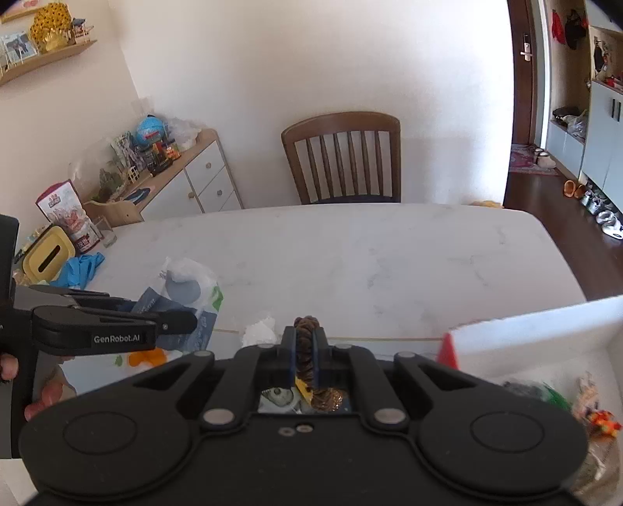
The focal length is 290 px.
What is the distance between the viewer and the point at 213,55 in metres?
0.90

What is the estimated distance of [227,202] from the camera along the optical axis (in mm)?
1265

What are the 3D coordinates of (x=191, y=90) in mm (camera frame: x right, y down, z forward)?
(-492, -759, 1017)

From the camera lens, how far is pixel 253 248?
0.52 m

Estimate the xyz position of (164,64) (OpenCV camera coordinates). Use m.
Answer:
(-0.618, -0.882, 0.924)

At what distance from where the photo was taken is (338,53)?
851mm

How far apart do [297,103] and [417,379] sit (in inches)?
45.98

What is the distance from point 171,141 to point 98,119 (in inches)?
14.05

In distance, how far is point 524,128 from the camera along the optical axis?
6.656ft

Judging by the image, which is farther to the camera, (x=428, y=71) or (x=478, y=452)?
(x=428, y=71)

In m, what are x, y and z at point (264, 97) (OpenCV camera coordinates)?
(-0.167, -0.679, 1.019)

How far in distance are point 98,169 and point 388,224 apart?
100.0 centimetres

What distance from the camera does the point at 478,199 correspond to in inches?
45.33

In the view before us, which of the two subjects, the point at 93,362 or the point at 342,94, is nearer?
the point at 93,362

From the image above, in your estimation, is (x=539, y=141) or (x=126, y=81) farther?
(x=539, y=141)

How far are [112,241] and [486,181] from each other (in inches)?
57.04

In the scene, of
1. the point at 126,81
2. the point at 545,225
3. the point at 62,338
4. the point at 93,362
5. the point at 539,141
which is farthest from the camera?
the point at 539,141

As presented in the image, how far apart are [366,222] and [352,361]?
43.7 cm

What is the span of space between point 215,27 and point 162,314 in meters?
1.18

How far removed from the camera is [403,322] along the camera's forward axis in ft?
1.13

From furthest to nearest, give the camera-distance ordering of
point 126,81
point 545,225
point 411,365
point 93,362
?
point 545,225, point 126,81, point 93,362, point 411,365

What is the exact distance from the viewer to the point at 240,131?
114.0 centimetres

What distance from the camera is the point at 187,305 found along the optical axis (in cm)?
22.1
